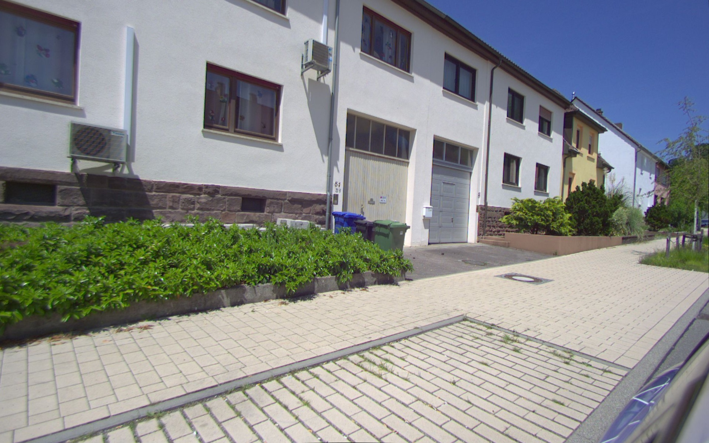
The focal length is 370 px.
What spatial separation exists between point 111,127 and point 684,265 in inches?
602

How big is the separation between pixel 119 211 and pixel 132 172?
708mm

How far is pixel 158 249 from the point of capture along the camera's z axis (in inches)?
184

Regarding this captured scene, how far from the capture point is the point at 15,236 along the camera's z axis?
465cm

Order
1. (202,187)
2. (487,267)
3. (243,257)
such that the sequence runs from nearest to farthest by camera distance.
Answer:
(243,257)
(202,187)
(487,267)

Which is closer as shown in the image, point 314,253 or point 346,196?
point 314,253

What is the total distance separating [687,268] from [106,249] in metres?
14.4

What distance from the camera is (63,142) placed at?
233 inches

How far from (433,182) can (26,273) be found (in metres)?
11.3

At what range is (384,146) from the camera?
1350cm

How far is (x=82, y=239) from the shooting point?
4385mm

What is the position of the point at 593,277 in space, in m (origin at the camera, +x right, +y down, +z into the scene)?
(5.61, 1.34, 8.44)

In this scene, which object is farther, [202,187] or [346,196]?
[346,196]

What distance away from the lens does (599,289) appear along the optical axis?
7.22 m

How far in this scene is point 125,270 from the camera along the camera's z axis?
421 centimetres

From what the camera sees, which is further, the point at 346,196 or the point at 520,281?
the point at 346,196

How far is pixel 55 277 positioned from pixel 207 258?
159 cm

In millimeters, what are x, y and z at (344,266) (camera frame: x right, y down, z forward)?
(-93, 801, 6221)

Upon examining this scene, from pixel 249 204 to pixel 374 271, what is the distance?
3.36 meters

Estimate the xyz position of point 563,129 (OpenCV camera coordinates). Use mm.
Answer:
(11544, -4589, 19770)

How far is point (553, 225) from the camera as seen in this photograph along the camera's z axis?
13.6 m

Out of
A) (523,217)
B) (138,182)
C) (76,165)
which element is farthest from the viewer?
(523,217)

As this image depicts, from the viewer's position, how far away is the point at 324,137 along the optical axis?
9.37 meters
